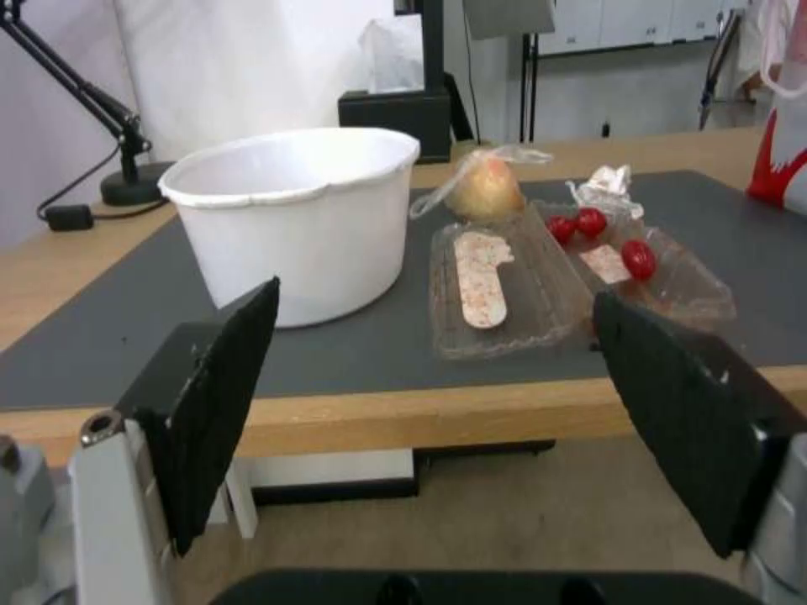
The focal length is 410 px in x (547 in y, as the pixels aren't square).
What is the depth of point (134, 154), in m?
0.679
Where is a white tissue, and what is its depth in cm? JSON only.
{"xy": [391, 40], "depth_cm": 72.2}
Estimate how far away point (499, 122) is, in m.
3.121
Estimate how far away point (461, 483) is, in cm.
128.7
